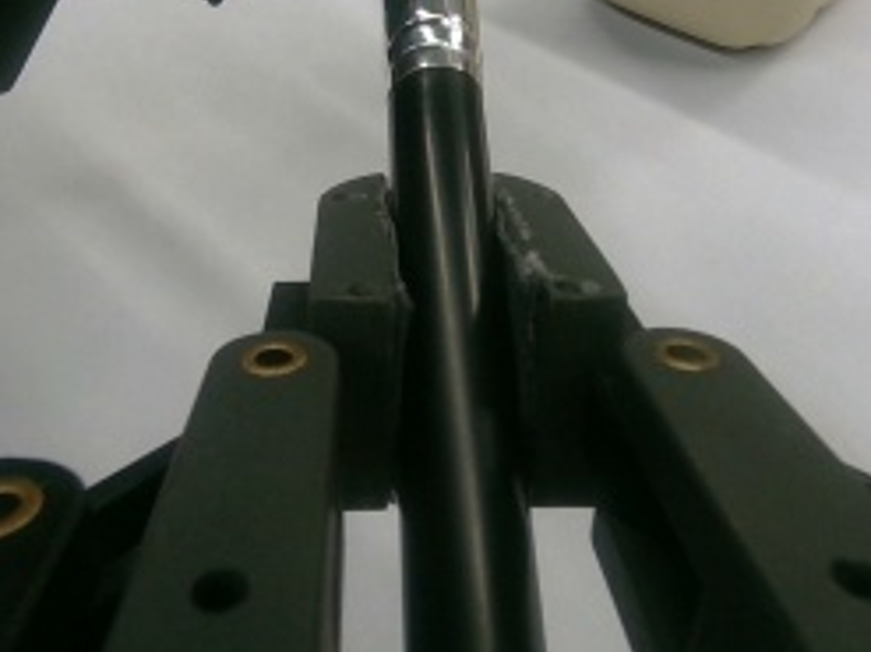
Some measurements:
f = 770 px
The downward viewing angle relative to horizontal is 58 deg.
